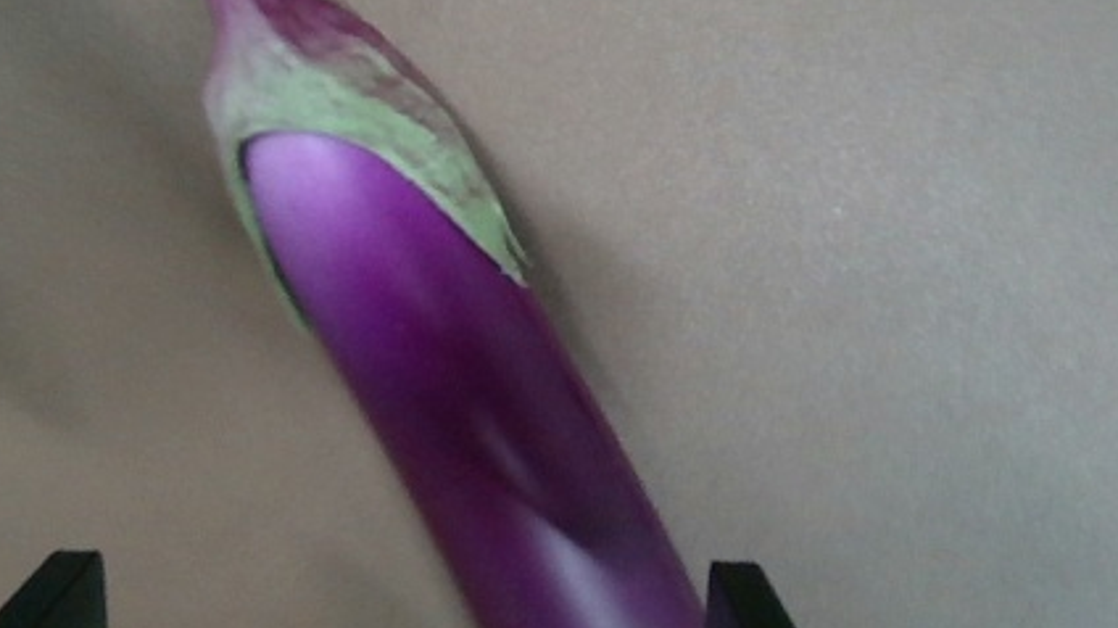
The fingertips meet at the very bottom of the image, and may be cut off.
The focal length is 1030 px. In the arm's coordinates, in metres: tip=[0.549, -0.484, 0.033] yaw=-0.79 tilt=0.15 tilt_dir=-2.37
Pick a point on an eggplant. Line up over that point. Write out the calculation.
Eggplant: at (494, 431)
Spot straight below the gripper: (418, 521)
Offset right in the picture ≈ 0.015 m
Offset up in the picture ≈ 0.024 m
Picture right, in the arm's axes = (cos(yaw), sin(yaw)) = (cos(-0.79), sin(-0.79)) = (0.704, -0.710)
Picture up, in the arm's axes = (-sin(yaw), cos(yaw)) = (0.710, 0.704)
Move = offset right * picture right + offset up * picture up = 0.015 * (0.704, -0.710) + 0.024 * (0.710, 0.704) = (0.028, 0.006) m
Goal = tip + move = (0.549, -0.484) + (0.028, 0.006) = (0.577, -0.478) m
Distance to move = sqrt(0.028^2 + 0.006^2) = 0.029 m
Lined up already (within 0.02 m)? 0.029 >= 0.02, so no
